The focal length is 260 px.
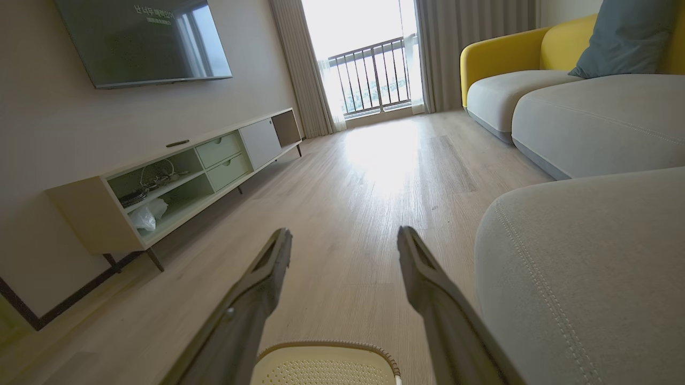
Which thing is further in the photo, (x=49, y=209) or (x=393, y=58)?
(x=393, y=58)

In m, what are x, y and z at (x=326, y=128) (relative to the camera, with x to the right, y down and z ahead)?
(-0.209, -0.862, 3.537)

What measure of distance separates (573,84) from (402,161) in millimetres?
955

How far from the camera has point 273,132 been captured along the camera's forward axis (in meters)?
2.186

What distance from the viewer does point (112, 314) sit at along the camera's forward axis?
102.1 cm

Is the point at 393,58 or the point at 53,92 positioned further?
the point at 393,58

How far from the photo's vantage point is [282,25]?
3.150 metres

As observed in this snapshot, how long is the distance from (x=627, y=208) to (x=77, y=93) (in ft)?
6.269

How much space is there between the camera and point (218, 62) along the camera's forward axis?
2.060 m

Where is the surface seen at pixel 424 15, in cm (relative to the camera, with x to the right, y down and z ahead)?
(90.9, -195.6, 288.8)

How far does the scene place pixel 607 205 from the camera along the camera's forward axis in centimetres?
34.1

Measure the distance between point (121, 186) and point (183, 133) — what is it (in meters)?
0.664

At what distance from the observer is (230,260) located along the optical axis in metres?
1.180

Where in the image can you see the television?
(144, 43)

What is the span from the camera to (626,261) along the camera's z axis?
0.840 feet

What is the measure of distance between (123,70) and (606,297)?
1942mm

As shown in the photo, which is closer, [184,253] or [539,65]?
[184,253]

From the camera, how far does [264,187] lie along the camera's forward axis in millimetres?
2061
